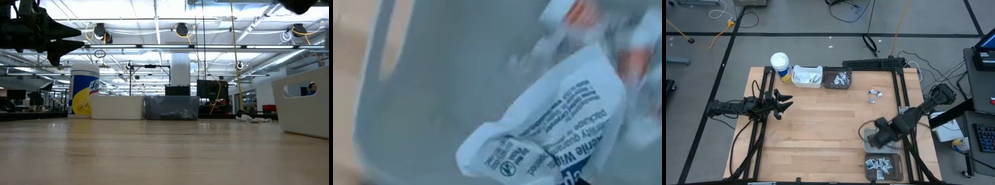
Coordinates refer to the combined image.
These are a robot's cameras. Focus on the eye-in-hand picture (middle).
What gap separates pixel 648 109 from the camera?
0.213m

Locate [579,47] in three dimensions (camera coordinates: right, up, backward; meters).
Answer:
(0.044, 0.024, -0.218)

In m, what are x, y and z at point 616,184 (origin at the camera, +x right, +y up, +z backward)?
(0.074, -0.057, -0.247)

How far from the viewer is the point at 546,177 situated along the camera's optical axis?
0.095 metres

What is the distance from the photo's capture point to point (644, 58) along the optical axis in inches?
8.06

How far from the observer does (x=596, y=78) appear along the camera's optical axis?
0.329 feet

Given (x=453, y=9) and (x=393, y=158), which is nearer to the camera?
(x=393, y=158)

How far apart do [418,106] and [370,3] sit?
0.064m

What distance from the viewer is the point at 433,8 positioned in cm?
23.2

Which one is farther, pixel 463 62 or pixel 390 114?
pixel 463 62

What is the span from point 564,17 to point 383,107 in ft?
0.333

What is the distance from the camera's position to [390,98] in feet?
0.678

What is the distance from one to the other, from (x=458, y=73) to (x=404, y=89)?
0.108 feet

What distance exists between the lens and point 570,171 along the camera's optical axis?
94mm

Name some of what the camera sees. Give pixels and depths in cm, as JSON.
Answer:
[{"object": "crumpled white packet", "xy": [544, 132], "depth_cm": 9.9}]

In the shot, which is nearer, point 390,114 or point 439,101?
point 390,114

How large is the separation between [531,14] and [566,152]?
0.141 meters

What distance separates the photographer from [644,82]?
0.208 m
